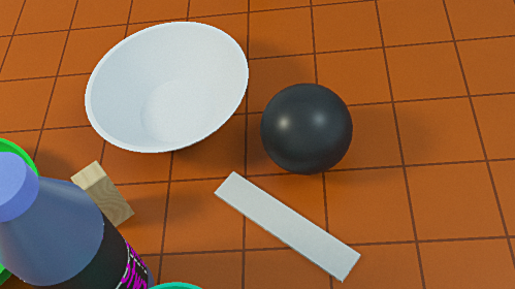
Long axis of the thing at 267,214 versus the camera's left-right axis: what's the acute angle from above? 39 degrees
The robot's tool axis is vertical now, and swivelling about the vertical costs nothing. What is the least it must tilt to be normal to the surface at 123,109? 50 degrees
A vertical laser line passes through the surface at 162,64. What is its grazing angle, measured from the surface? 40 degrees
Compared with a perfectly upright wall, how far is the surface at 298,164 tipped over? 7 degrees
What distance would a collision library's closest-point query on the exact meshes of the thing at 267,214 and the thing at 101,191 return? 6 centimetres
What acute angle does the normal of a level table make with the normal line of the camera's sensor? 34 degrees
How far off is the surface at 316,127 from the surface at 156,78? 17 centimetres
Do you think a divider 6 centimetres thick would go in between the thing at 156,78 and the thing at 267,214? no
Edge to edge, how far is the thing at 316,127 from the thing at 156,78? 2 centimetres
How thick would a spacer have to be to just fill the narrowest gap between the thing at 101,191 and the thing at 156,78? 2 centimetres
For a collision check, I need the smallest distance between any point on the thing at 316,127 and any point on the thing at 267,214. 2 centimetres
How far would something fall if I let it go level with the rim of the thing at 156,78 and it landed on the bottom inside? 4 centimetres
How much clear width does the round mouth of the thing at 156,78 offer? 12 centimetres
